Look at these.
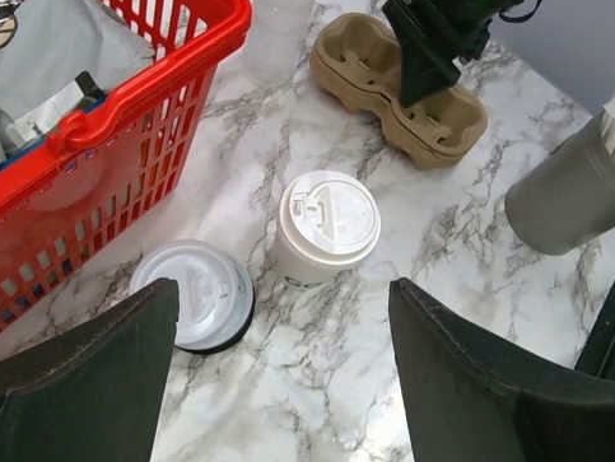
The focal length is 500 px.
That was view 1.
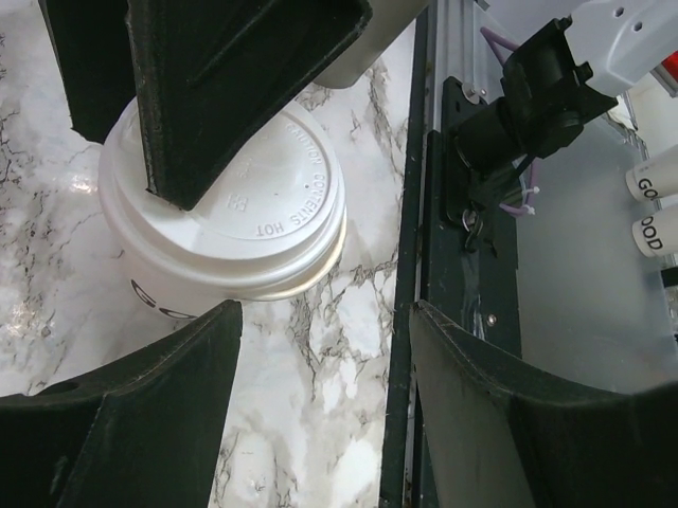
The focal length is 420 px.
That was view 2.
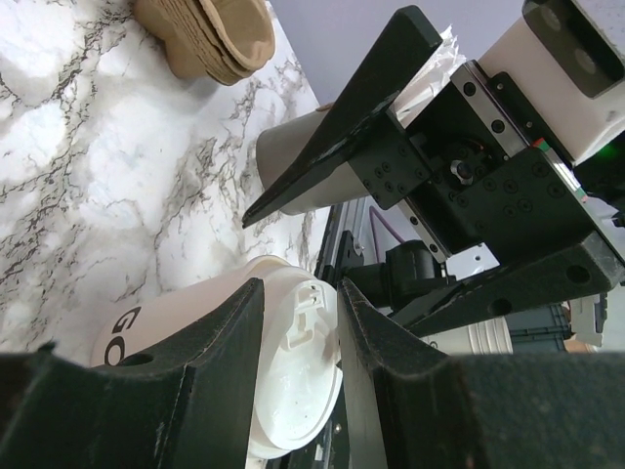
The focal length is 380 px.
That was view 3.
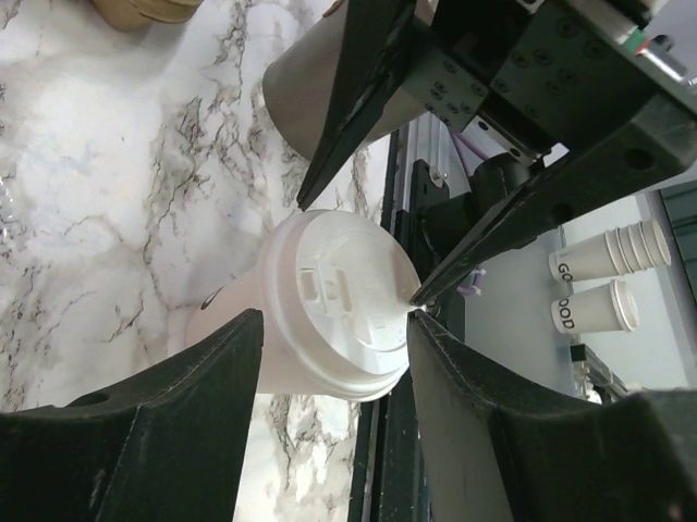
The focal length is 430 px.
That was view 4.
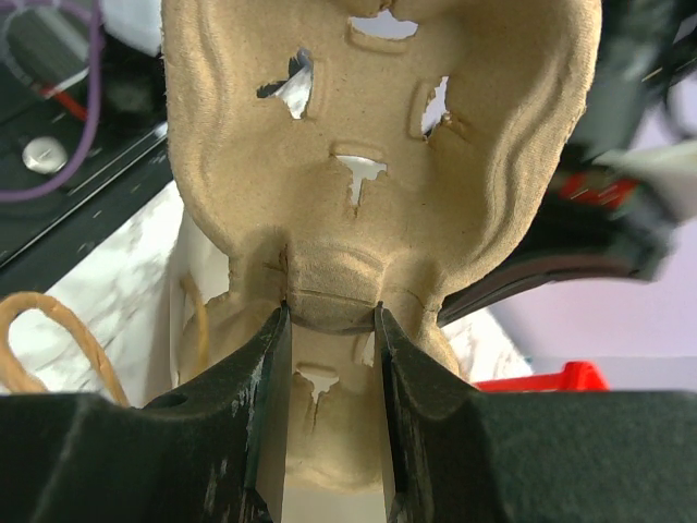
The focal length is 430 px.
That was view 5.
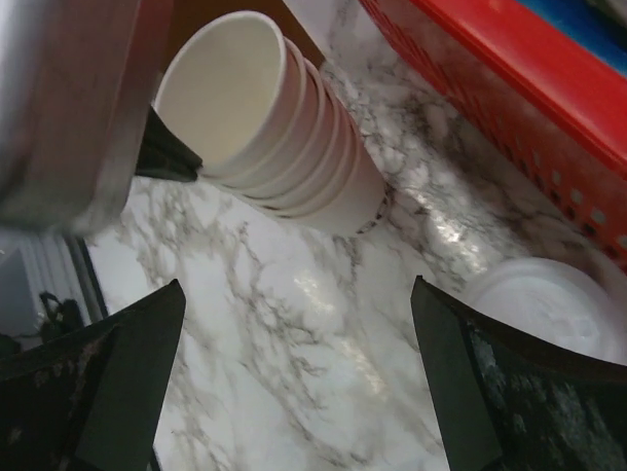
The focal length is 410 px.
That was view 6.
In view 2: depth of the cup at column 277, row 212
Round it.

About 15 cm.

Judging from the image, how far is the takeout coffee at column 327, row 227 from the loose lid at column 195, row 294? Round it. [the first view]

About 13 cm.

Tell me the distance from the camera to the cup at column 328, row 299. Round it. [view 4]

About 18 cm.

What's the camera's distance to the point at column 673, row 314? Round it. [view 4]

About 200 cm.

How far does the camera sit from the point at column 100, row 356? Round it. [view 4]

About 22 cm.

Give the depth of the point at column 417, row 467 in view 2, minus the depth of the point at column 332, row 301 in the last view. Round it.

-6 cm.

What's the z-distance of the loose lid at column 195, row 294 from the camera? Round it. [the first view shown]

About 44 cm.

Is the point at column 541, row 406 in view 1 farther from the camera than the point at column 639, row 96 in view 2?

No.

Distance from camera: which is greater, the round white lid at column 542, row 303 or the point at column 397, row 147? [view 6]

The point at column 397, row 147.

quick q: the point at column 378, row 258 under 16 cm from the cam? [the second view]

No.

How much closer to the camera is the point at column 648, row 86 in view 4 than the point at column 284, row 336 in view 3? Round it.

5 cm.

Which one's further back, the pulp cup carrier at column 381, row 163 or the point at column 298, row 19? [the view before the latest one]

The pulp cup carrier at column 381, row 163.

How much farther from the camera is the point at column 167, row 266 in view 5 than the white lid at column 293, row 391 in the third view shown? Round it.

26 cm.

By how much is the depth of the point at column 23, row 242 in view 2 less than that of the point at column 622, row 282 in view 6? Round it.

6 cm.

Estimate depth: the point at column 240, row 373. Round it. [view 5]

About 9 cm.

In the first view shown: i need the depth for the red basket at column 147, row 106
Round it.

About 28 cm.

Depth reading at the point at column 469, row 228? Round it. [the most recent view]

About 32 cm.

